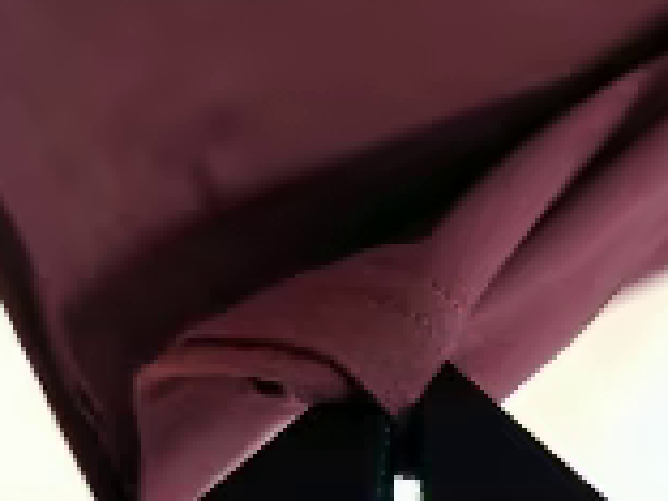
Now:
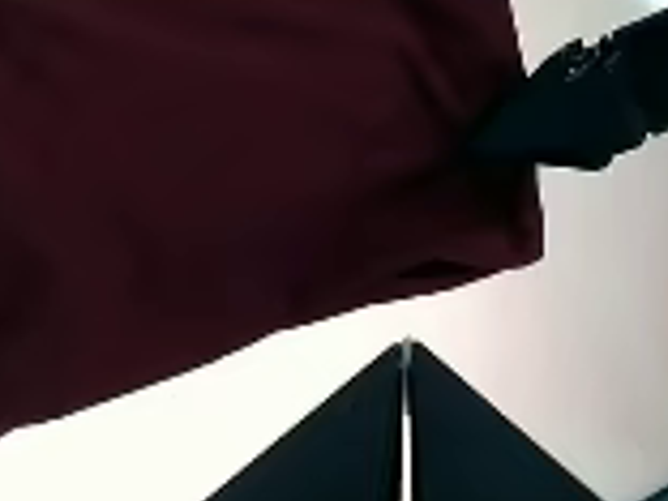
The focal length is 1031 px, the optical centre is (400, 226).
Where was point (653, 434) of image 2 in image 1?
out of view
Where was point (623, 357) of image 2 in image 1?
out of view
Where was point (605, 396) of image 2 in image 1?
out of view
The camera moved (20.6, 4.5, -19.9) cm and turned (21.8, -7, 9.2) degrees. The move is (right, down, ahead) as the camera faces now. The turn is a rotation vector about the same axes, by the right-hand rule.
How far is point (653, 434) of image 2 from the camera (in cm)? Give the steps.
Same point in image 1: out of view, so can't triangulate
Estimated depth ~ 60.8 cm
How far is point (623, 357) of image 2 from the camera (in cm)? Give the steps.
Same point in image 1: out of view, so can't triangulate
Estimated depth ~ 59.6 cm
